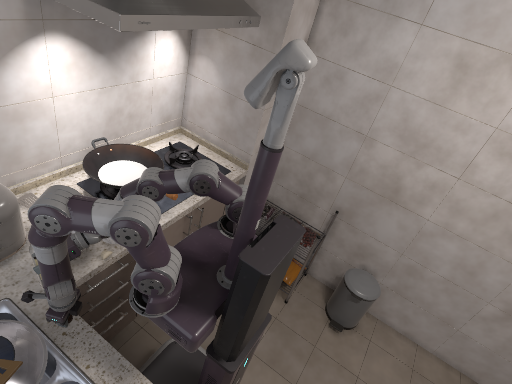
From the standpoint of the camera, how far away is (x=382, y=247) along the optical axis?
212.1cm

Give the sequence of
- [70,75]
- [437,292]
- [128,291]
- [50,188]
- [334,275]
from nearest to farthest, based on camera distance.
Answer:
[50,188] < [70,75] < [128,291] < [437,292] < [334,275]

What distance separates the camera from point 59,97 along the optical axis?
139.0cm

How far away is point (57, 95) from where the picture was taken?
1.378 meters

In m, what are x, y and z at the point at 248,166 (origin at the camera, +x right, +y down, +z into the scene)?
(-0.047, -0.160, 2.030)

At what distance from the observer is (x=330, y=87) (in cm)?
187.9

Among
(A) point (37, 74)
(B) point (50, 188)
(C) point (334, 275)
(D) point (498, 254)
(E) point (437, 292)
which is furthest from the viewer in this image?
(C) point (334, 275)

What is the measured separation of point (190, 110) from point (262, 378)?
1.675m

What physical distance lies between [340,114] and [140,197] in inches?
58.81

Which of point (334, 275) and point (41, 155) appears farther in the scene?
point (334, 275)

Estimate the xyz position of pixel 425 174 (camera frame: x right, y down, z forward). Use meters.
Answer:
(0.940, -0.097, 1.799)

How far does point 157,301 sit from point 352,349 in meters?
1.779

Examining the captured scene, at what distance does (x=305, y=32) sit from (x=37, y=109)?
1352 millimetres

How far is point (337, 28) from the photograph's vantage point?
1.733 meters

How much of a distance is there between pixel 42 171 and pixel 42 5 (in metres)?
0.698

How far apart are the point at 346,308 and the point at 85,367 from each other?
63.77 inches

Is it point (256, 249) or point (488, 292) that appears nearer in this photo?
point (256, 249)

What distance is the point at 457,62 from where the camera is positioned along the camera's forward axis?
152.2cm

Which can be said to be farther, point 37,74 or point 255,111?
point 255,111

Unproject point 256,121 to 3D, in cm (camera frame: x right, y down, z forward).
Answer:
(0.3, -40.6, 187.0)

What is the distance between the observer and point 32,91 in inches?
50.60

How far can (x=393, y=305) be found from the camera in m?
2.259

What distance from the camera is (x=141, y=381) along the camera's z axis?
97.5cm
